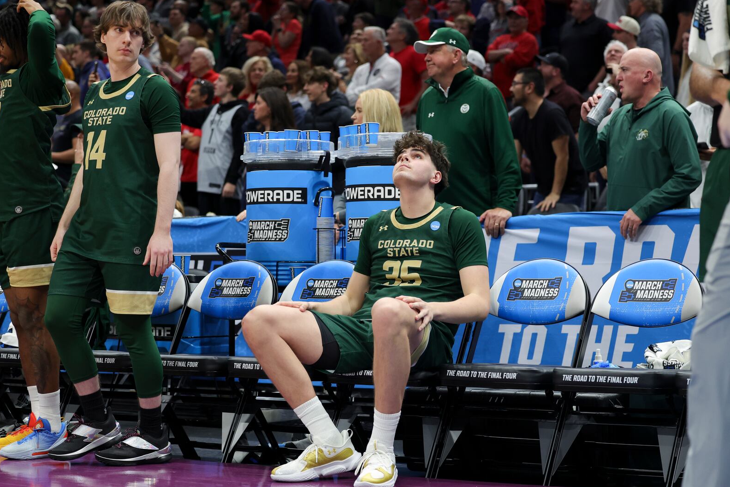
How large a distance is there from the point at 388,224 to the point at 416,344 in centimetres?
113

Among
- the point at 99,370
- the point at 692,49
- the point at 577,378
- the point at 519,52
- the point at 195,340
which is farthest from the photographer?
the point at 519,52

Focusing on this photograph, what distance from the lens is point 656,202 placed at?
31.3ft

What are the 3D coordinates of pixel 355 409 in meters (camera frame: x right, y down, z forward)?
(-0.05, 0.83, 8.97)

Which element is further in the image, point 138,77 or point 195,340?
point 195,340

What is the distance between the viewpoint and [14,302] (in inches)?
361

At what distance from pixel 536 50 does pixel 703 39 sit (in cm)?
1304

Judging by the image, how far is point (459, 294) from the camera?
8484mm

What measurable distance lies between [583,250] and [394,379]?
2896 mm

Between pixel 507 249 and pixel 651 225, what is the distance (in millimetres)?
1022

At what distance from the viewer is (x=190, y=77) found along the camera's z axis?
23.4m

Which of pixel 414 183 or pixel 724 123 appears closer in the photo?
pixel 724 123

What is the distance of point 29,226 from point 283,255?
208 centimetres

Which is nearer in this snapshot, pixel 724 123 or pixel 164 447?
pixel 724 123

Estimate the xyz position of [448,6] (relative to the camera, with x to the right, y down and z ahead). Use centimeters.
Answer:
(103, -291, 2220)

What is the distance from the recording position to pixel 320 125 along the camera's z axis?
15102 mm

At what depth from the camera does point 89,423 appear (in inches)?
336

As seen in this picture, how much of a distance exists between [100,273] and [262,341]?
1020 mm

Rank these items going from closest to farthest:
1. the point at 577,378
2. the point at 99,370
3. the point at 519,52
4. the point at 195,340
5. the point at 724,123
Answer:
the point at 724,123
the point at 577,378
the point at 99,370
the point at 195,340
the point at 519,52

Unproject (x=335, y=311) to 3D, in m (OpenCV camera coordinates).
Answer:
(-0.14, 0.32, 8.54)

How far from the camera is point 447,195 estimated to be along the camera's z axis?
10.9m

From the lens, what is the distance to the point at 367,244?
889 cm

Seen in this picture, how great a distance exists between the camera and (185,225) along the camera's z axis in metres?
13.2
